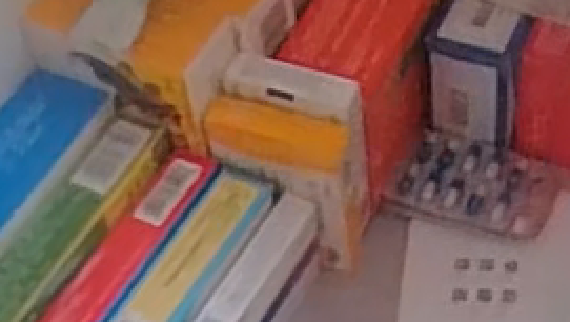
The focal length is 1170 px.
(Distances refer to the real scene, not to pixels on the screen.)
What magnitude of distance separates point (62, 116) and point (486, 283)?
234 millimetres

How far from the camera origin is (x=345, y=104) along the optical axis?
1.839 ft

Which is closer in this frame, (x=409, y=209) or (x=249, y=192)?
(x=249, y=192)

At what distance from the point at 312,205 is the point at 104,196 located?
0.101 m

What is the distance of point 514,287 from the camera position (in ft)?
1.993

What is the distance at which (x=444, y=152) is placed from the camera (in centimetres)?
65.4

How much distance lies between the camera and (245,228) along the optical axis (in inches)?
22.33

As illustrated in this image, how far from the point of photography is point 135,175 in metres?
0.570

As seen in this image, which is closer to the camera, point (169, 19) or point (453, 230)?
point (169, 19)

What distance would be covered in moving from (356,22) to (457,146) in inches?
3.93

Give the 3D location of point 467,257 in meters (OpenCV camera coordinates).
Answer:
(0.097, 0.052, 0.619)

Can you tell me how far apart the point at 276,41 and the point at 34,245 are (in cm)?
15.9

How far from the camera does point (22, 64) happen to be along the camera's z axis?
58.3cm

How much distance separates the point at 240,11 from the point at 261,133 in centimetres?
6.0

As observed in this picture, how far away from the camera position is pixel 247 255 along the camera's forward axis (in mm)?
564

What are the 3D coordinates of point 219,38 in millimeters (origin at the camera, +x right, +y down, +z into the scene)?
(-31, -59, 567)

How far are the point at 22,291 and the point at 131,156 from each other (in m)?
0.083

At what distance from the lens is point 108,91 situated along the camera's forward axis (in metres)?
0.583

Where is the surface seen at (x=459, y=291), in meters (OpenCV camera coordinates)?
(0.092, 0.069, 0.611)

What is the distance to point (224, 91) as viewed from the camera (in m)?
0.572

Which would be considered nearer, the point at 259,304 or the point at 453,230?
the point at 259,304
